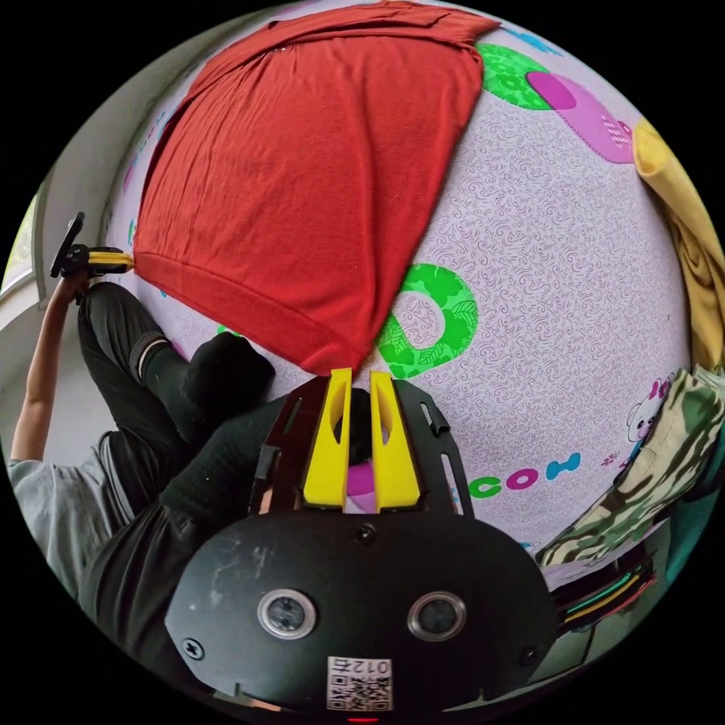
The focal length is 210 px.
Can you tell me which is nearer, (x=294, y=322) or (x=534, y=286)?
(x=534, y=286)

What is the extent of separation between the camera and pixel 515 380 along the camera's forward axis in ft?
0.458

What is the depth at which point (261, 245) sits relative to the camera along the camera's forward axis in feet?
0.497

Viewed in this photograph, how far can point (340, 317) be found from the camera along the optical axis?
0.539 ft

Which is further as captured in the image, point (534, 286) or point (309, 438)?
point (534, 286)

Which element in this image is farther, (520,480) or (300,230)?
(520,480)

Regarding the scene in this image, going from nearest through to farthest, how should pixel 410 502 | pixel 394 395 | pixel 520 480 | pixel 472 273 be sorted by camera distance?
pixel 410 502, pixel 394 395, pixel 472 273, pixel 520 480

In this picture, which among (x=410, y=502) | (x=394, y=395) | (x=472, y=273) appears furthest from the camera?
(x=472, y=273)

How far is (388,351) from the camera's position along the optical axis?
166mm

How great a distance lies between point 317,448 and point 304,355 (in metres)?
0.130

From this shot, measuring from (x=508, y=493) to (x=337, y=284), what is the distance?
0.278 meters

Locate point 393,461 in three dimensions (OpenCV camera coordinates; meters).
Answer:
(0.010, 0.033, 0.069)

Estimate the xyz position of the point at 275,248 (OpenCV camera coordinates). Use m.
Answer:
(-0.074, -0.100, 0.151)

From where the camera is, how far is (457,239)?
12.0 centimetres

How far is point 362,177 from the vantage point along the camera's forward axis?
0.109 metres

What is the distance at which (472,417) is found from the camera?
162 mm

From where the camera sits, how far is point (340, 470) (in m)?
0.066

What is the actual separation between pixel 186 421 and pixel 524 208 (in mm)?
389

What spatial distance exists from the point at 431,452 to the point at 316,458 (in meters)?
0.042

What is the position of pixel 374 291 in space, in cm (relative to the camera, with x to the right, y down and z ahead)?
(0.8, -5.5, 14.7)

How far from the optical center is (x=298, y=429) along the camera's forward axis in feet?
0.260

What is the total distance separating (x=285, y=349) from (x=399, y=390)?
0.133 metres

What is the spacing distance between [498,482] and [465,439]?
0.078 meters
